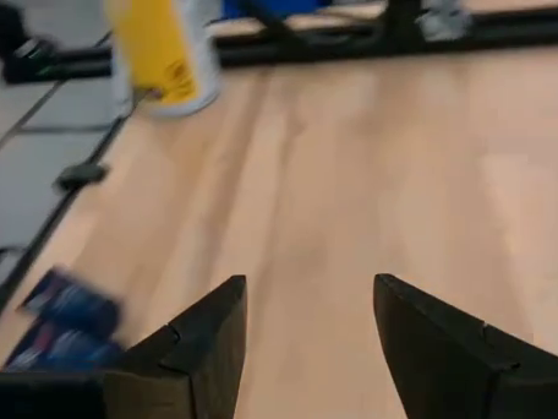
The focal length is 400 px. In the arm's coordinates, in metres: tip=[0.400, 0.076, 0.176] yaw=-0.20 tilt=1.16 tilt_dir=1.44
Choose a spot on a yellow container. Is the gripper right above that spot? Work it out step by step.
Yellow container: at (162, 38)
Where the gripper would land: below the image
Gap right in the image: about -0.143 m
Gap up in the image: about 0.391 m
Image right, in the arm's axes = (cos(yaw), sin(yaw)) = (cos(-0.20), sin(-0.20)) = (0.980, -0.199)
Image up, in the arm's axes = (-sin(yaw), cos(yaw)) = (0.199, 0.980)
Move = gap right * image right + gap up * image up = -0.143 * (0.980, -0.199) + 0.391 * (0.199, 0.980) = (-0.062, 0.412) m
Target = tip + move = (0.400, 0.076) + (-0.062, 0.412) = (0.338, 0.488) m
Length of the move = sqrt((-0.062)^2 + 0.412^2) = 0.417 m
Lined up (within 0.02 m)? 0.417 >= 0.02, so no
